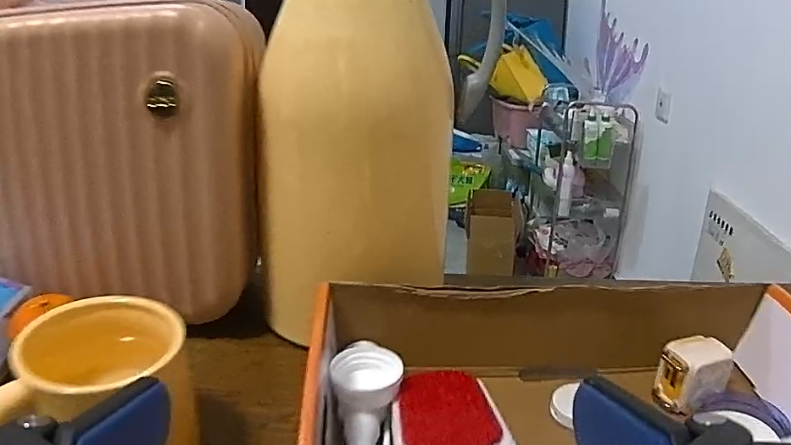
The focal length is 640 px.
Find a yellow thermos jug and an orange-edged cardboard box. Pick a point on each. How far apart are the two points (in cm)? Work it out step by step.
Yellow thermos jug: at (355, 80), depth: about 39.4 cm
Orange-edged cardboard box: at (525, 341), depth: about 41.6 cm
Offset in the image plane: about 20.4 cm
Depth offset = 41.6 - 39.4 = 2.2 cm
Distance = sqrt(offset in the image plane^2 + depth offset^2) = sqrt(20.4^2 + 2.2^2) = 20.5 cm
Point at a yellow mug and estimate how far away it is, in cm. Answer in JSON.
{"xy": [86, 348], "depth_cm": 34.6}
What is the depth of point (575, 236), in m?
2.106
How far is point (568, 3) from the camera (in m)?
2.756
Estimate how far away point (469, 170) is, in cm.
275.1
